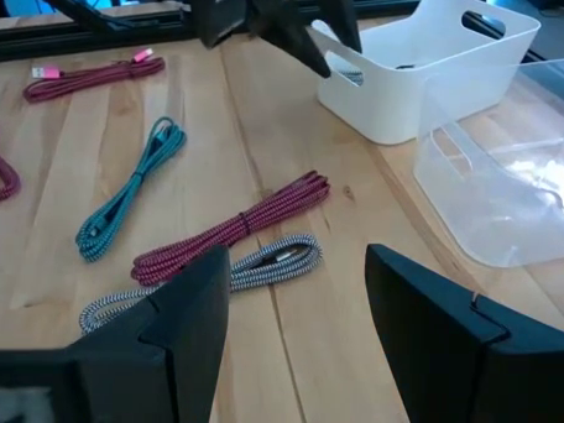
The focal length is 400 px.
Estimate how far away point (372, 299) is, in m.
0.10
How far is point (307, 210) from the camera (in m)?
0.32
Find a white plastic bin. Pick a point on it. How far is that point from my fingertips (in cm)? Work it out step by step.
Where the fingertips would meet: pixel (308, 267), depth ~ 10.9 cm
White plastic bin: pixel (426, 41), depth ~ 49.2 cm
Forward = object depth - fingertip depth = 49.2 - 10.9 = 38.3 cm
Right of the fingertips ~ 18.2 cm
Down from the fingertips ~ -21.1 cm
Total distance = sqrt(forward**2 + right**2 + down**2) = sqrt(38.3**2 + 18.2**2 + (-21.1)**2) = 47.4 cm
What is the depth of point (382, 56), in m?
0.48
